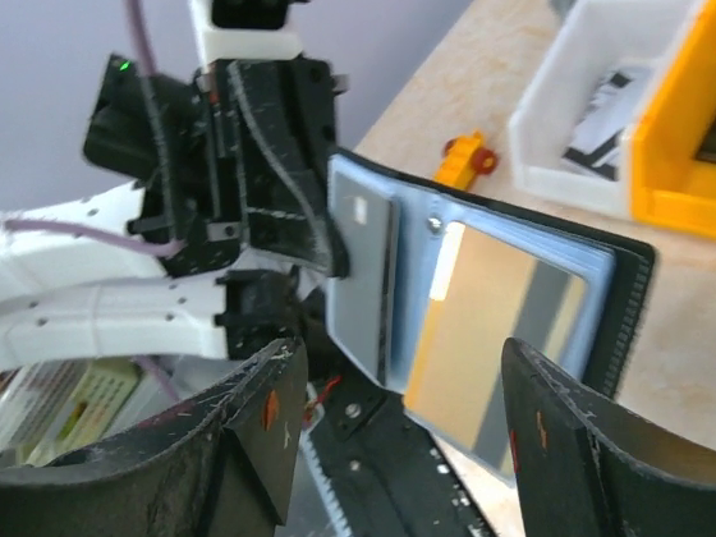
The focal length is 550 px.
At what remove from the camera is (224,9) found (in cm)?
27.7

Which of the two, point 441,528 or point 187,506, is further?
point 441,528

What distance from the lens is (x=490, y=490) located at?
0.432m

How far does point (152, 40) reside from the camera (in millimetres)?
671

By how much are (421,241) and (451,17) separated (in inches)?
26.90

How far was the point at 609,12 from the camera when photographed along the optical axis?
459 mm

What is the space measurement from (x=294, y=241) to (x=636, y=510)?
0.755ft

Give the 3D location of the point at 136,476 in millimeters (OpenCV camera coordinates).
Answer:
(-25, 23, 64)

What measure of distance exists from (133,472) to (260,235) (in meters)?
0.238

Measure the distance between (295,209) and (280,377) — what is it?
15.8cm

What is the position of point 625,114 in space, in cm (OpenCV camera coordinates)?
(23.6, -13.6, 46.4)

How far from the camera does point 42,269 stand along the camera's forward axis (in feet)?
1.414

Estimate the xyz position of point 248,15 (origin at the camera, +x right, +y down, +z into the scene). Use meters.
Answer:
(-0.054, -0.126, 0.283)

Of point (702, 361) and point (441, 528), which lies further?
point (441, 528)

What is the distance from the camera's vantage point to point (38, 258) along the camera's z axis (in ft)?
1.391

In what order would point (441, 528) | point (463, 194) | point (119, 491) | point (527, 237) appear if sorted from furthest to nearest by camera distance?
point (441, 528), point (463, 194), point (527, 237), point (119, 491)

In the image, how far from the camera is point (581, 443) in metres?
0.078

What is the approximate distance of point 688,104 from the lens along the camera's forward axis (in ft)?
1.266

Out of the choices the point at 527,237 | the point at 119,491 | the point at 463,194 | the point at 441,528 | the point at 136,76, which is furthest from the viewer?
the point at 441,528

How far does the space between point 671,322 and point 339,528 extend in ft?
1.132

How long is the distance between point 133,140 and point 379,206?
0.624 feet

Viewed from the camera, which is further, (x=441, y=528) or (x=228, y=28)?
(x=441, y=528)

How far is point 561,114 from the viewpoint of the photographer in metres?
0.491
